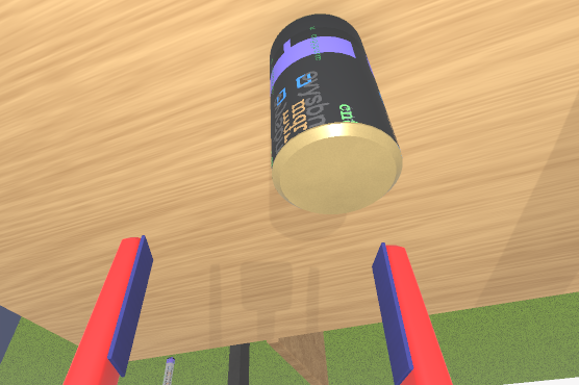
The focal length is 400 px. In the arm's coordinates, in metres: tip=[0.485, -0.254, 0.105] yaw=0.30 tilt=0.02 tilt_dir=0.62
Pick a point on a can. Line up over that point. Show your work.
Can: at (328, 120)
Where the gripper would land: (263, 18)
Gap right in the picture ≈ 0.030 m
Gap up in the picture ≈ 0.005 m (measured parallel to the ground, though from here the point appears below the landing spot)
Picture right, in the arm's axes = (cos(yaw), sin(yaw)) = (cos(0.30), sin(0.30)) = (0.955, 0.296)
Picture up, in the arm's axes = (-sin(yaw), cos(yaw)) = (-0.296, 0.955)
Move = gap right × picture right + gap up × picture up = 0.030 × (0.955, 0.296) + 0.005 × (-0.296, 0.955) = (0.027, 0.014) m
Target = tip + move = (0.485, -0.254) + (0.027, 0.014) = (0.512, -0.240) m
Length of the move = √(0.027² + 0.014²) = 0.030 m
Already lined up (within 0.02 m)? 0.030 ≥ 0.02, so no
